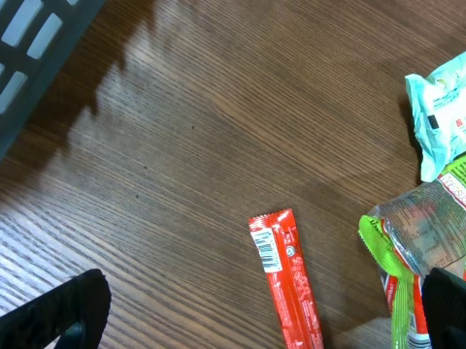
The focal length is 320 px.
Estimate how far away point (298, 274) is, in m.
0.244
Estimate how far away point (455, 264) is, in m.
0.216
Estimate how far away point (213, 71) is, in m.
0.236
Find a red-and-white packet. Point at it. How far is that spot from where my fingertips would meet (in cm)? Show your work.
Where the fingertips would meet: at (265, 287), depth ≈ 9.5 cm
Red-and-white packet: at (272, 227), depth ≈ 24.1 cm
Ahead = object depth − fingertip depth = 24.1 − 9.5 = 14.6 cm
Right of the fingertips ≈ 0.4 cm
Down from the fingertips ≈ 0.6 cm
Straight-line distance = √(ahead² + right² + down²) = √(14.6² + 0.4² + 0.6²) = 14.6 cm
